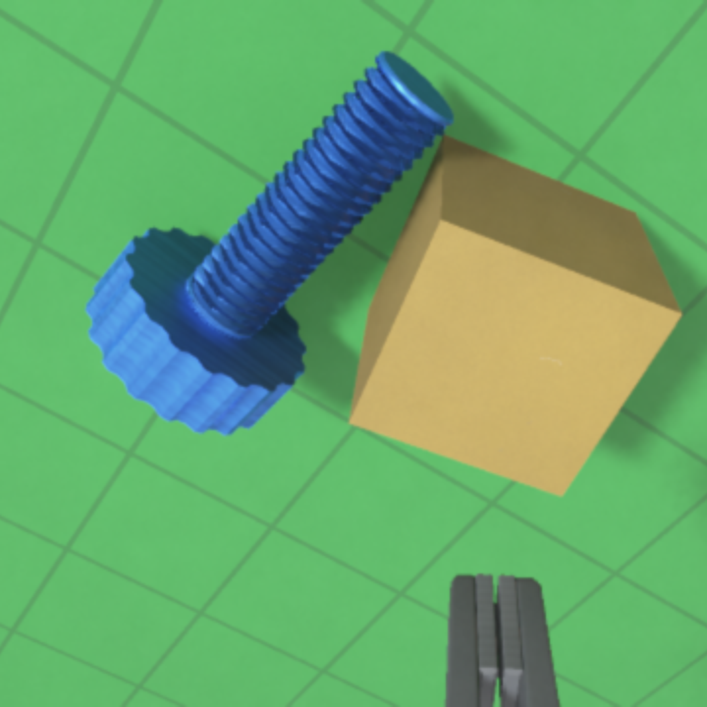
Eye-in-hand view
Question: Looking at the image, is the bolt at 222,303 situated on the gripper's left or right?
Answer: Left, I think.

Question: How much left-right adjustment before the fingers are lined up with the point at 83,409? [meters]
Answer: Estimate: 0.106 meters to the left.

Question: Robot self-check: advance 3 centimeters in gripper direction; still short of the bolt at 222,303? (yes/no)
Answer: yes

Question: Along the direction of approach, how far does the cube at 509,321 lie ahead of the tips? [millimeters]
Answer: Something like 62 millimeters.

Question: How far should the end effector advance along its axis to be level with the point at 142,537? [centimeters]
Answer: About 11.0 centimeters along the axis.

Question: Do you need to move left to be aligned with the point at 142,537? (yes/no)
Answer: yes

